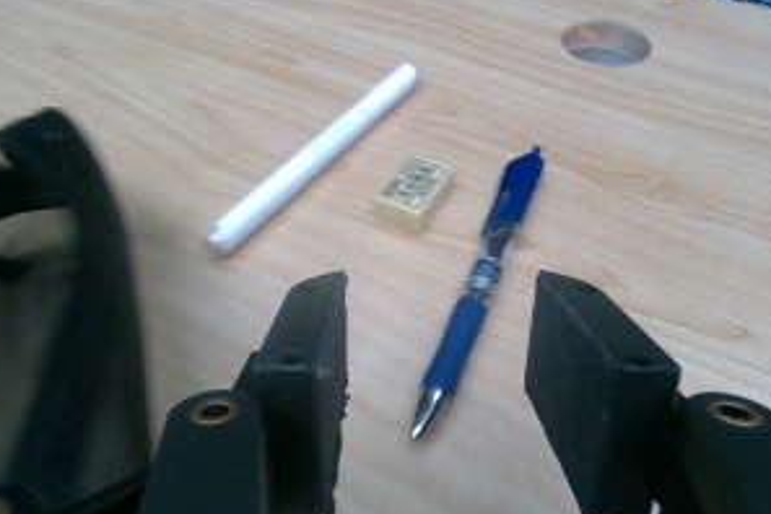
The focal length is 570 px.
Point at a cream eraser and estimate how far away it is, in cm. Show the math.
Position in the image: (408, 201)
Endpoints: (395, 178), (437, 208)
Size in the image = sqrt((437 - 395)**2 + (208 - 178)**2) = 52 px
Real size ~ 2.2 cm
Depth = focal length * real size / size in the image = 570 * 2.2 / 52 = 24.1 cm
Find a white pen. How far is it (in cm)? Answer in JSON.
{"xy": [289, 177], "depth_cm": 24.3}
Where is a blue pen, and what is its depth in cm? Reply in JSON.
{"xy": [523, 170], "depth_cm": 24.3}
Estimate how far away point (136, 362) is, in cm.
13.7
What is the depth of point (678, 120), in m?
0.28
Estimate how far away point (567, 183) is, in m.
0.25
